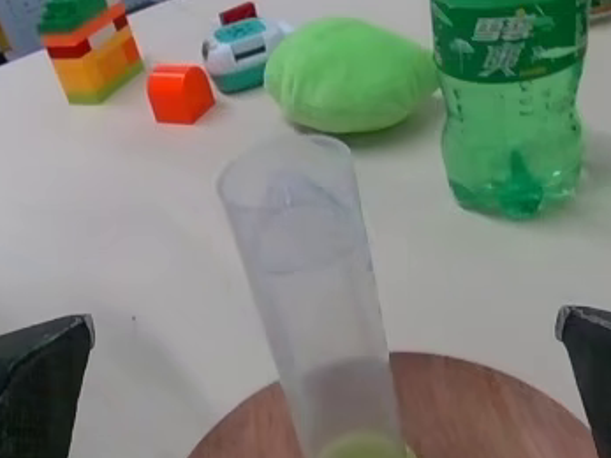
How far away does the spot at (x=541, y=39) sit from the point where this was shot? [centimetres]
Looks like 29.0 centimetres.

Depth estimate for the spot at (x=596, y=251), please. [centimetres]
Around 30.6 centimetres.

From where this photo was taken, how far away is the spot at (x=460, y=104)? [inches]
Maybe 12.6 inches.

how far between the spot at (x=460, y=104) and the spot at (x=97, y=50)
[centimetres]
Around 36.4 centimetres.

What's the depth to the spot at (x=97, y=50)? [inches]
It's 22.7 inches away.

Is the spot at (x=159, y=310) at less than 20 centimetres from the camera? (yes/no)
No

